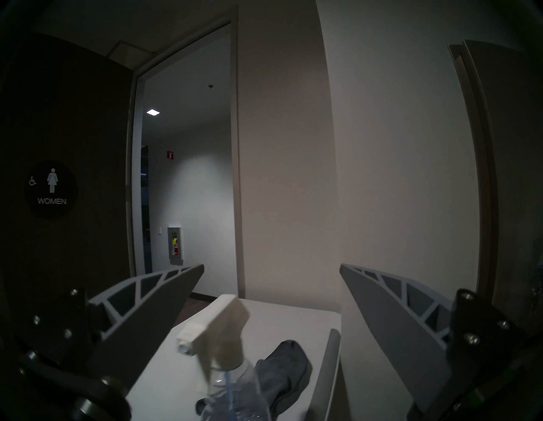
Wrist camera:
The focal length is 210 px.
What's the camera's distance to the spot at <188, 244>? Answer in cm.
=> 318.8 centimetres.
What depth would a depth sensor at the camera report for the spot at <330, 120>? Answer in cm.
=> 71.4 centimetres.
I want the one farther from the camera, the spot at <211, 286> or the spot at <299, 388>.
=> The spot at <211, 286>.
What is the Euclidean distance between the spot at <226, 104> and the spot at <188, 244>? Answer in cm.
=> 212.2 centimetres.
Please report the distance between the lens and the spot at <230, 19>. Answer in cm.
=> 92.1 centimetres.
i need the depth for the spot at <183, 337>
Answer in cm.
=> 11.9 centimetres.
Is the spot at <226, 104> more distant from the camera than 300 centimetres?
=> No.
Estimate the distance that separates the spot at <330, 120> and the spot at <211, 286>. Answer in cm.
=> 291.9 centimetres.
